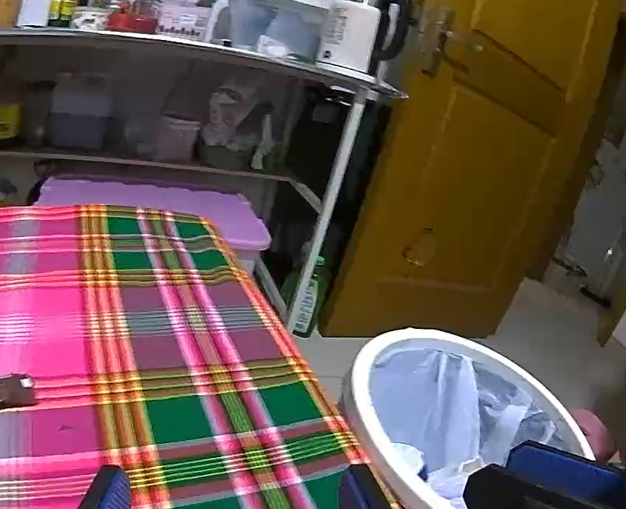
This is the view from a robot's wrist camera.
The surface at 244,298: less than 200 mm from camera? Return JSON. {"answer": false}
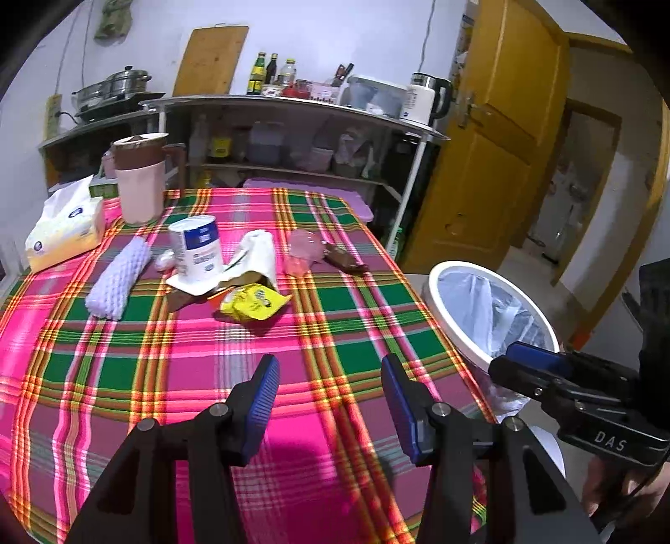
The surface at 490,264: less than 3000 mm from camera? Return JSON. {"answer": true}
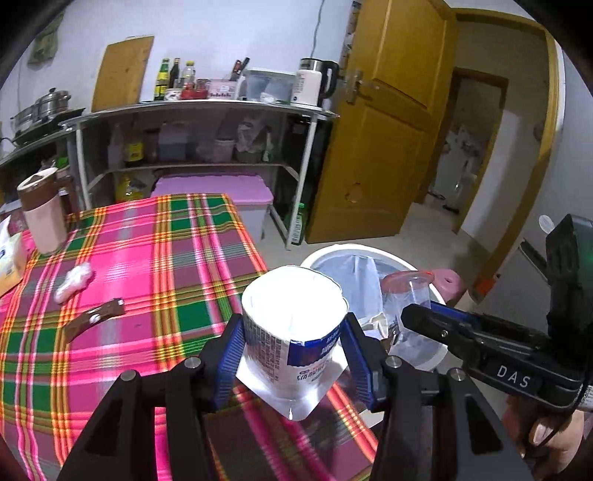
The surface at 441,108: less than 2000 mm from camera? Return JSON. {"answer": true}
